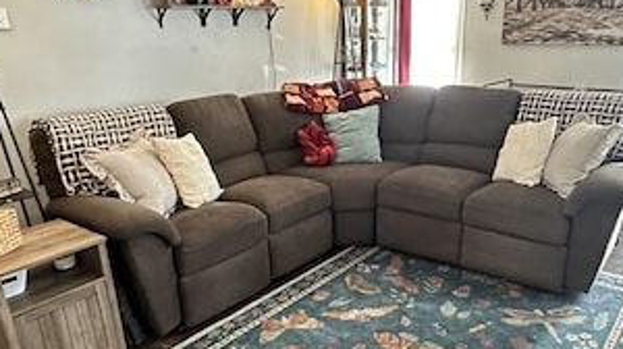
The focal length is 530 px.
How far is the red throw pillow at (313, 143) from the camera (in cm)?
364.1
